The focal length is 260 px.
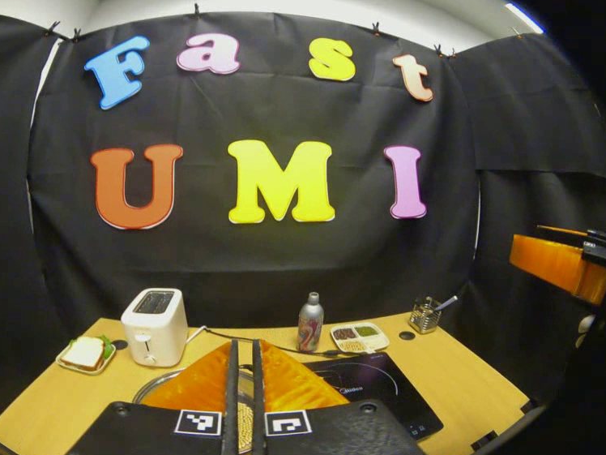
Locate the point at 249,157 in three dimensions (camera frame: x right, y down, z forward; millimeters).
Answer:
(-156, -243, 753)

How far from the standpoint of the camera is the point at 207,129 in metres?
0.710

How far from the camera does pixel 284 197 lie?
811 millimetres

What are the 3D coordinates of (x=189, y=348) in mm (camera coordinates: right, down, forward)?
(-293, 378, 586)

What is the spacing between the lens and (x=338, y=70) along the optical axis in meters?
0.801

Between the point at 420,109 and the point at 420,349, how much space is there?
3.135 ft

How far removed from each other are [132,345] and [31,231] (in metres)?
0.654

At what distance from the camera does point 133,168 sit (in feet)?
2.186

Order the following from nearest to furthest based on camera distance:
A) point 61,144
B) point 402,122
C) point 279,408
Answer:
1. point 279,408
2. point 61,144
3. point 402,122

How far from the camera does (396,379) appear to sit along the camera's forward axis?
43.0 centimetres

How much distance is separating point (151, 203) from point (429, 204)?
0.980 m

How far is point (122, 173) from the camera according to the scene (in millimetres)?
656

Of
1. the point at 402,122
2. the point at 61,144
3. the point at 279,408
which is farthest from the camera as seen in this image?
the point at 402,122

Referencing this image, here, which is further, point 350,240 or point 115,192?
point 350,240

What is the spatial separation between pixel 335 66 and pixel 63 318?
1.544m

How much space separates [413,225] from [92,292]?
4.020 ft

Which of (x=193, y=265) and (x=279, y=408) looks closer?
(x=279, y=408)

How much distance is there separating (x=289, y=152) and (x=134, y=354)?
0.805 m

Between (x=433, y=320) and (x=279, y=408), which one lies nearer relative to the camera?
(x=279, y=408)

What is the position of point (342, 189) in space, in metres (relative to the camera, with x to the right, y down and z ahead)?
(0.138, -0.147, 0.877)

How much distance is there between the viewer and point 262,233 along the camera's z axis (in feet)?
2.662

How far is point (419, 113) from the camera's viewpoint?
0.879m

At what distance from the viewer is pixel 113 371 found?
1.322ft
